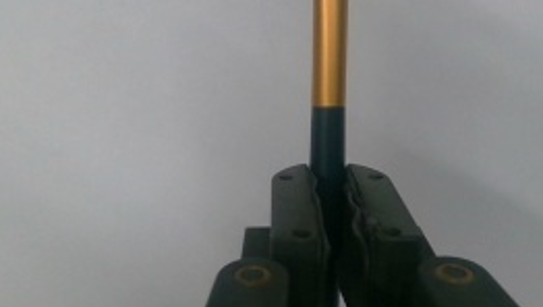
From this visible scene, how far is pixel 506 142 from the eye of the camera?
0.496 feet

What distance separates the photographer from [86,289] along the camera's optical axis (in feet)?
0.524

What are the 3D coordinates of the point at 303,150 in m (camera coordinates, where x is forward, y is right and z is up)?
(0.157, 0.011, 0.001)

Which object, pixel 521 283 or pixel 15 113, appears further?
pixel 15 113

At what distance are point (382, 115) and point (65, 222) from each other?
0.119m

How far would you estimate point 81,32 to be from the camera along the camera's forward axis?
168 mm

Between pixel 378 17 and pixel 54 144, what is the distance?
0.124 m

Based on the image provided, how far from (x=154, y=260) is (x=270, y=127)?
6.2 cm

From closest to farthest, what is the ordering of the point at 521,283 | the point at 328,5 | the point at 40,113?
the point at 328,5 < the point at 521,283 < the point at 40,113

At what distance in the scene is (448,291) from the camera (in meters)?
0.062

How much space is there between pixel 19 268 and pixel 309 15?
137 mm

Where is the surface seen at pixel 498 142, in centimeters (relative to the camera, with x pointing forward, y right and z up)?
(15.1, 7.8, 0.4)

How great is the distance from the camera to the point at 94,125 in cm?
16.5

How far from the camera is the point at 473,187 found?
0.495 feet

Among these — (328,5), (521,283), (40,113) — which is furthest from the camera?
(40,113)

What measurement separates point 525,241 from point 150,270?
130 millimetres

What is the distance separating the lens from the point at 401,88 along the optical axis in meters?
0.156

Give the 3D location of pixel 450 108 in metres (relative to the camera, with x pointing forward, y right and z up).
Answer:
(0.154, 0.062, 0.015)

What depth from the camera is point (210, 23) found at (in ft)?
0.537

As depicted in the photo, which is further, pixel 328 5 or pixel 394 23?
pixel 394 23

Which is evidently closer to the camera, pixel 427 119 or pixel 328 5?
pixel 328 5

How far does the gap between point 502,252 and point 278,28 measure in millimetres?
109

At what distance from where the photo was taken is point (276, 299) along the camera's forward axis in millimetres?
61
